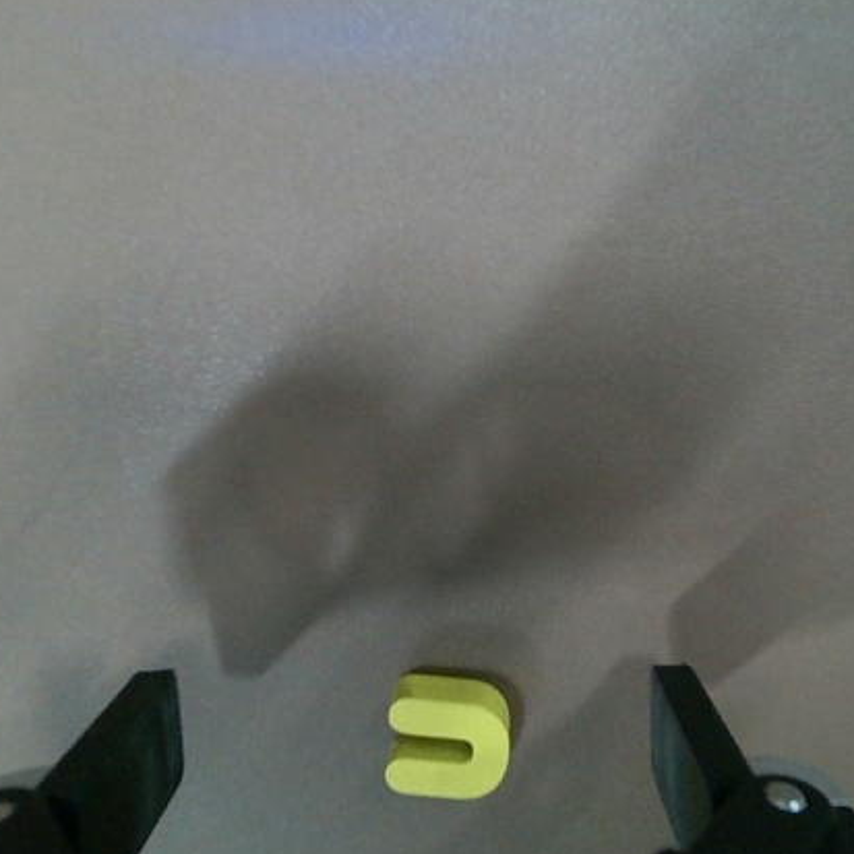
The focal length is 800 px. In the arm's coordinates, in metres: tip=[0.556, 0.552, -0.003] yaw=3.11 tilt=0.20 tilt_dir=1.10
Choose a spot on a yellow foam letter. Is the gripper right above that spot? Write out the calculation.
Yellow foam letter: pixel (449, 737)
Spot straight below the gripper: (417, 679)
Offset right in the picture ≈ 0.008 m
Offset up in the picture ≈ -0.006 m
Picture right, in the arm's axes = (cos(yaw), sin(yaw)) = (cos(3.11), sin(3.11)) = (-1.000, 0.032)
Picture up, in the arm's axes = (-sin(yaw), cos(yaw)) = (-0.032, -1.000)
Move = offset right · picture right + offset up · picture up = 0.008 · (-1.000, 0.032) + (-0.006) · (-0.032, -1.000) = (-0.008, 0.006) m
New position = tip + move = (0.556, 0.552) + (-0.008, 0.006) = (0.548, 0.558) m
Distance to move = √((-0.008)² + 0.006²) = 0.010 m
Lined up (within 0.02 m)? 0.010 < 0.02, so yes
